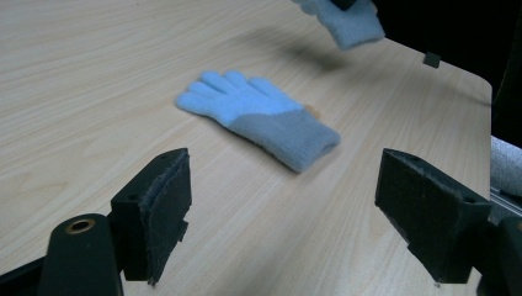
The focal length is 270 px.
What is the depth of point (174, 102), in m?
0.23
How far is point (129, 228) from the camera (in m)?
0.06
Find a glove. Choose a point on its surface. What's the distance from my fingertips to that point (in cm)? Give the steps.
Where the fingertips would meet: pixel (283, 165), depth ~ 11.4 cm
Glove: pixel (245, 104), depth ~ 22.3 cm
Forward = object depth - fingertip depth = 22.3 - 11.4 = 10.9 cm
Right of the fingertips ~ -2.3 cm
Down from the fingertips ~ -4.4 cm
Distance = sqrt(forward**2 + right**2 + down**2) = sqrt(10.9**2 + (-2.3)**2 + (-4.4)**2) = 12.0 cm
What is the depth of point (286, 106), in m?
0.23
